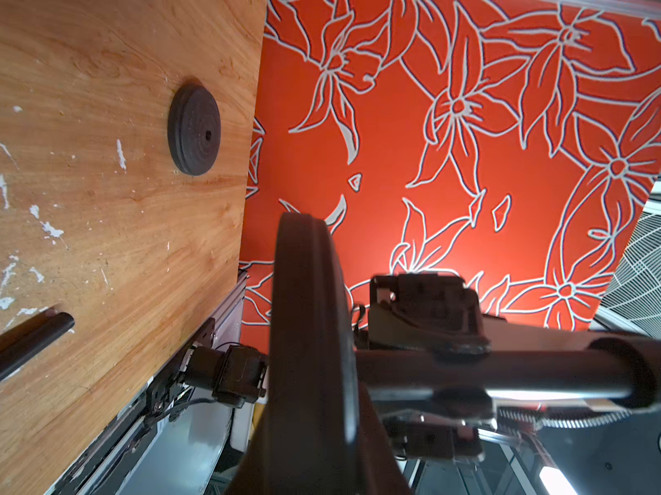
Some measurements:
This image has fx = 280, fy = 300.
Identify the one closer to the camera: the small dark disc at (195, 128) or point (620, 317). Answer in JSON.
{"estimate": "small dark disc at (195, 128)"}
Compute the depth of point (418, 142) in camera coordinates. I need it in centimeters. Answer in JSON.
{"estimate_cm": 67.8}
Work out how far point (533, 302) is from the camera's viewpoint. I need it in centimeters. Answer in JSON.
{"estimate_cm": 76.2}
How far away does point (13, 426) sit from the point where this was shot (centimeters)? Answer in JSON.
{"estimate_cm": 21.2}
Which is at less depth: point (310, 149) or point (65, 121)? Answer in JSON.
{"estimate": "point (65, 121)"}
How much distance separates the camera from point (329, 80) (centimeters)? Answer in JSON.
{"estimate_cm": 65.3}
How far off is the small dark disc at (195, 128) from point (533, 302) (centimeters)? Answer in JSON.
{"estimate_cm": 86.6}
